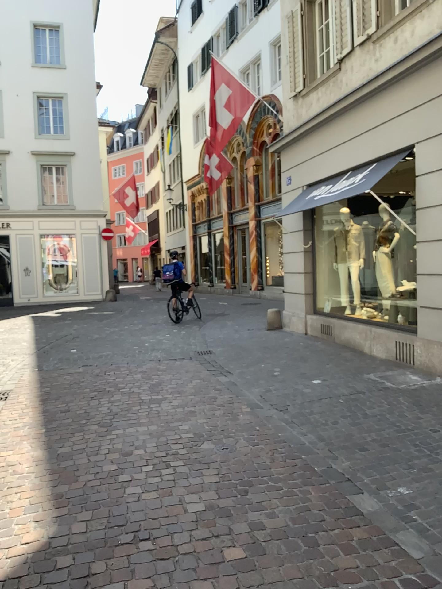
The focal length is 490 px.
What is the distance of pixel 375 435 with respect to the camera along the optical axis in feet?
13.9

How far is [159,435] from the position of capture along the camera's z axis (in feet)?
14.3

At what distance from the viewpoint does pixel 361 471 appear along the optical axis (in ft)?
11.7

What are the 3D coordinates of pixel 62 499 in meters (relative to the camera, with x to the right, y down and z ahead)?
(-1.05, 1.35, 3.22)

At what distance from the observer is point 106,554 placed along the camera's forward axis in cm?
261

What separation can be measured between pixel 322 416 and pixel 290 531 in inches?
79.9

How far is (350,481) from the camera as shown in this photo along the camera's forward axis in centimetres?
343

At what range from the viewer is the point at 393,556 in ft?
8.43

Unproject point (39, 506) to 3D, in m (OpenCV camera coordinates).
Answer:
(-1.17, 1.37, 3.16)

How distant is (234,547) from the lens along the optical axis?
2645mm

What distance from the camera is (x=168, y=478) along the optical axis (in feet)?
11.4

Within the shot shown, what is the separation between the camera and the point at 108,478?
350 cm

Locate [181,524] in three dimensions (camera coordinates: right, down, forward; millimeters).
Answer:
(-233, 1351, 2869)

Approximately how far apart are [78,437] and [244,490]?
1786 millimetres

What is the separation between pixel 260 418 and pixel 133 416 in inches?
49.6
